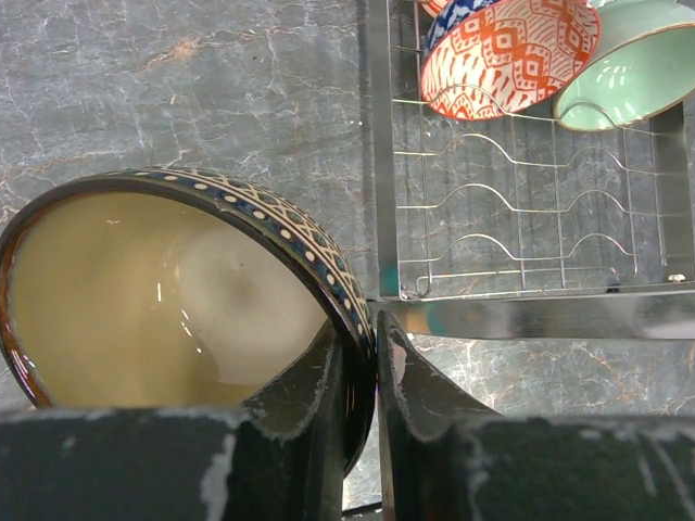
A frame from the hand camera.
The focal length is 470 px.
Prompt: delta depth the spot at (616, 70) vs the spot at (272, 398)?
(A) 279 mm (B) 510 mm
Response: A

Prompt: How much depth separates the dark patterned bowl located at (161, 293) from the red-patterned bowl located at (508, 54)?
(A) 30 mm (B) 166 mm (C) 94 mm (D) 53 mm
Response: B

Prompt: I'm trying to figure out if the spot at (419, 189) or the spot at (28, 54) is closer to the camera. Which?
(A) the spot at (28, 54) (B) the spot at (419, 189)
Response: A

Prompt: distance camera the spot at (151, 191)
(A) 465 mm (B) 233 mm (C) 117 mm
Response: C

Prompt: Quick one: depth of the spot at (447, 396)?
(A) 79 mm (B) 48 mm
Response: A

